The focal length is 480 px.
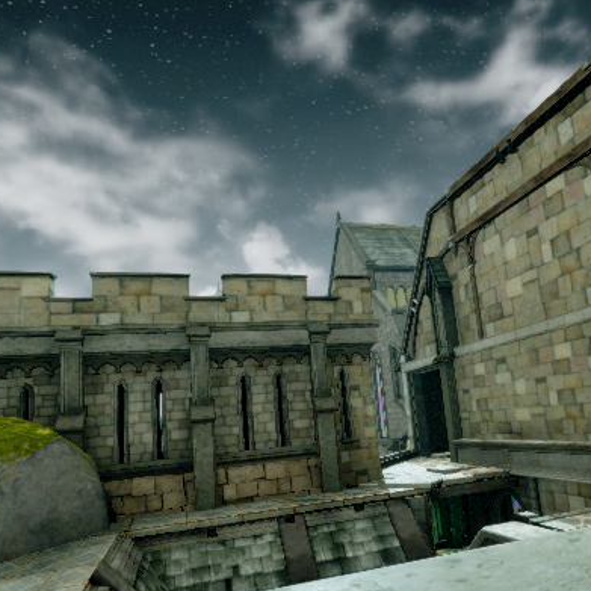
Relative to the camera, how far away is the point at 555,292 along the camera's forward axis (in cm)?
1303

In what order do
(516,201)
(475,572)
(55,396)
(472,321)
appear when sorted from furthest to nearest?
(472,321) → (516,201) → (55,396) → (475,572)

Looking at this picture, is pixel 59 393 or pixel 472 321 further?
pixel 472 321

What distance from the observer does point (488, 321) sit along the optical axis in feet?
52.4

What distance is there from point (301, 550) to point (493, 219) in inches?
465

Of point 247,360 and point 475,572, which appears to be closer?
point 475,572

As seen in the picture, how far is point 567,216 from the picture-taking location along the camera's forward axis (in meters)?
12.7

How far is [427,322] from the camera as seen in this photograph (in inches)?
795

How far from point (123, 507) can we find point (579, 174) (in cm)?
1468

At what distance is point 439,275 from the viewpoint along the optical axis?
60.5 feet

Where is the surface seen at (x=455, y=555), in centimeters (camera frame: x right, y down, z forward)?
(90, 147, 252)

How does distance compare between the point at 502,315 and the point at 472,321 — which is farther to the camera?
the point at 472,321

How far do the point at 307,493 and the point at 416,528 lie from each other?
10.6ft

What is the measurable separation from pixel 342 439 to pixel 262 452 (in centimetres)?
251

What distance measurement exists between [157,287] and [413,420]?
42.1 ft

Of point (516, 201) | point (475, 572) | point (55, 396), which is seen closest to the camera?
point (475, 572)

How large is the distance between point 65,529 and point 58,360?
450 cm

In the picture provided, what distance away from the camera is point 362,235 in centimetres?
4542

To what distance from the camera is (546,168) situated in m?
13.3

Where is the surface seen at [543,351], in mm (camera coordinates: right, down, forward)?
(7042, 1610, 12997)

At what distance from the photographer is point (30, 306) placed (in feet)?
44.2

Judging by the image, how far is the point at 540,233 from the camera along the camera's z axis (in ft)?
45.0

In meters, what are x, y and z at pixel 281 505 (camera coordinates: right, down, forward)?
(-0.33, 5.45, 12.11)
